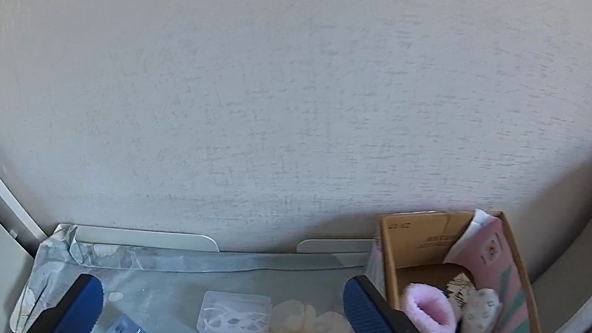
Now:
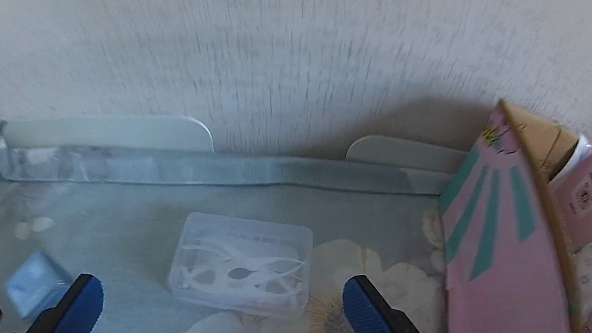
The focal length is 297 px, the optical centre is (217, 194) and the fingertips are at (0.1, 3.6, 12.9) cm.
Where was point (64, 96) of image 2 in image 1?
[122, 218]
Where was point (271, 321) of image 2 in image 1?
out of view
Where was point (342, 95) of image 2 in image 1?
[286, 221]
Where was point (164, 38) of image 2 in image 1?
[185, 198]
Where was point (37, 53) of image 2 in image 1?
[103, 194]
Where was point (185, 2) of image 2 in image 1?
[194, 183]
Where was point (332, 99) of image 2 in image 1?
[281, 224]
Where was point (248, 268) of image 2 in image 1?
[237, 318]
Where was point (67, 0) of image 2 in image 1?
[123, 172]
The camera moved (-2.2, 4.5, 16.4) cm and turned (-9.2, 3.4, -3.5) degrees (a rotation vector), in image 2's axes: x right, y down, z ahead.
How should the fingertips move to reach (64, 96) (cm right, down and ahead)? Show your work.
In image 1: (122, 218)
Lens distortion: too large to triangulate
Depth by eye ≈ 21.7 cm
Right of the camera ≈ -13.0 cm
Down from the camera ≈ -8.3 cm
Offset = (right, down, depth) - fingertips = (-13.0, -8.3, 21.7) - (0.1, 3.6, 12.9) = (-13.1, -11.9, 8.8) cm
If I closed now, would that point be between the fingertips? no
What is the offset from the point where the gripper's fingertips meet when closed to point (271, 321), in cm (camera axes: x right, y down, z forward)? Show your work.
In image 1: out of view, so can't triangulate
Depth by eye ≈ 16.3 cm
Right of the camera ≈ 3.1 cm
Down from the camera ≈ 7.5 cm
Offset = (right, down, depth) - fingertips = (3.1, 7.5, 16.3) - (0.1, 3.6, 12.9) = (3.0, 3.9, 3.4) cm
If I closed now, would that point be between the fingertips? no
